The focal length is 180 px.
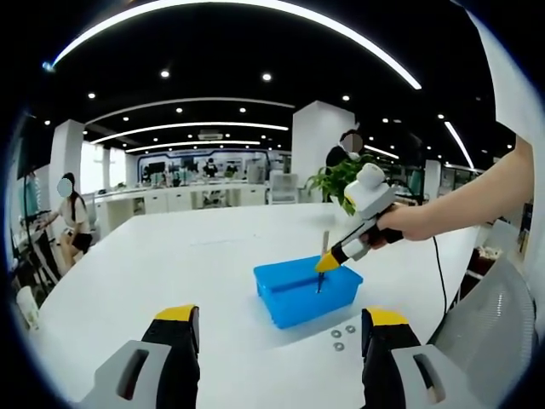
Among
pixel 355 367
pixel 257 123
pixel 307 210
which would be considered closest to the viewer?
pixel 355 367

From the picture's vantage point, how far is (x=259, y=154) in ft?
16.88

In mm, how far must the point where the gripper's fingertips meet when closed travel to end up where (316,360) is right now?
146

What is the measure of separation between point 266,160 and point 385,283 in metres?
5.32

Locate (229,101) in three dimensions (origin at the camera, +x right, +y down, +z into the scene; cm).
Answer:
(-120.1, -275.3, 330.4)

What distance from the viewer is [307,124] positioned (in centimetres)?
332.6

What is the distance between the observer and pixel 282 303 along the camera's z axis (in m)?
0.23

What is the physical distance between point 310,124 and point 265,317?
3719mm

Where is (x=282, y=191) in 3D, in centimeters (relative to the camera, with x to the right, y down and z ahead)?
(0.5, -54.8, 315.2)

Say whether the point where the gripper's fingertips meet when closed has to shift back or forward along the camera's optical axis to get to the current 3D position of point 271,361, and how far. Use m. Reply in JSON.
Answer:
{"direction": "forward", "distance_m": 0.066}

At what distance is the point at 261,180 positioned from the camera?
11.378 ft

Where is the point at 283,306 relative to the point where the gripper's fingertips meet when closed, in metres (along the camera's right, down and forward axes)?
(-0.001, 0.056, 0.112)

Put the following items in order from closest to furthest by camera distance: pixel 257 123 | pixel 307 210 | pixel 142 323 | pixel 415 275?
pixel 142 323 → pixel 415 275 → pixel 307 210 → pixel 257 123

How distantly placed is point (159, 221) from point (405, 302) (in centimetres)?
101.9

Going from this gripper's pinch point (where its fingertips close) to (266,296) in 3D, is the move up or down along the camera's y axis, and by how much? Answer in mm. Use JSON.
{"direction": "down", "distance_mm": 53}

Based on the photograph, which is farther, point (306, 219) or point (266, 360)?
point (306, 219)

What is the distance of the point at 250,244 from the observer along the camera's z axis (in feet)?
1.84

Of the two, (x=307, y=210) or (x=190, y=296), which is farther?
(x=307, y=210)

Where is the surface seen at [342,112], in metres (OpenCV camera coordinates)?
(1.288, -2.321, 3.144)

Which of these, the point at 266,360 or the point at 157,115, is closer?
the point at 266,360

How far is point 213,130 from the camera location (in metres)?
4.72

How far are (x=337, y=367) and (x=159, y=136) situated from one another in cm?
636.1

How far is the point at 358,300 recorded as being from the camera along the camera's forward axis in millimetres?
304

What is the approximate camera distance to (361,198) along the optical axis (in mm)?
257

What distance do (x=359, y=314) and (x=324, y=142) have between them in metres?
3.43

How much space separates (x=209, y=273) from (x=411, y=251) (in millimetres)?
643

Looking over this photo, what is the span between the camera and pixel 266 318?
0.867 feet
